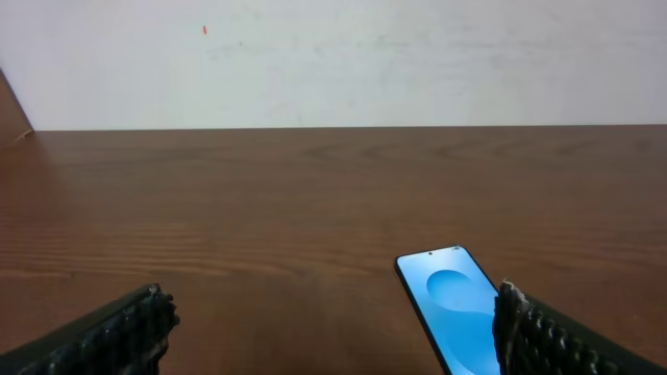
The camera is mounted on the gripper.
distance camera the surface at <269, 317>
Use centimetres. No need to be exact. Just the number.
28
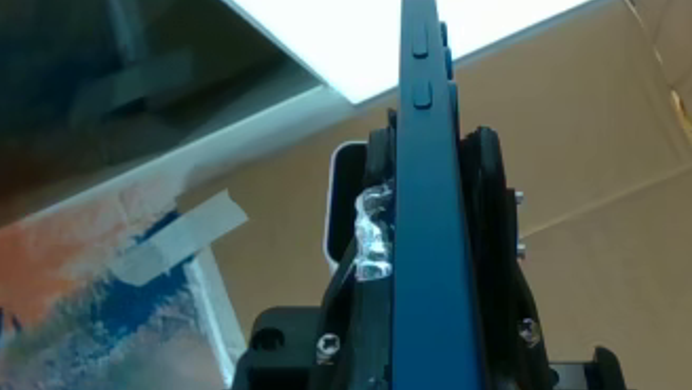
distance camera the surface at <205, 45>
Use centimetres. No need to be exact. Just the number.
87
